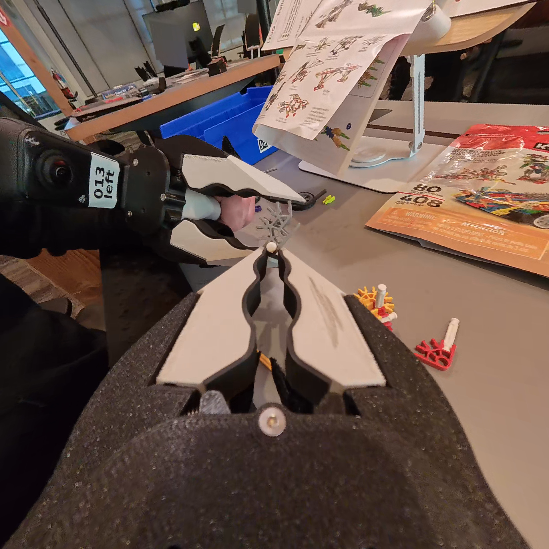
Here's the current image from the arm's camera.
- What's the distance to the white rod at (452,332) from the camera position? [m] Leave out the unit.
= 0.185
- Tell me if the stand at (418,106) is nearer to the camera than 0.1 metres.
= no
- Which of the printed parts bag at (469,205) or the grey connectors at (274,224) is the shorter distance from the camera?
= grey connectors
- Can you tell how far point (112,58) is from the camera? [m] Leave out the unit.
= 4.747
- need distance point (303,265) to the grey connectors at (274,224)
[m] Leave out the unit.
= 0.054
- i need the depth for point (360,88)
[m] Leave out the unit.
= 0.268
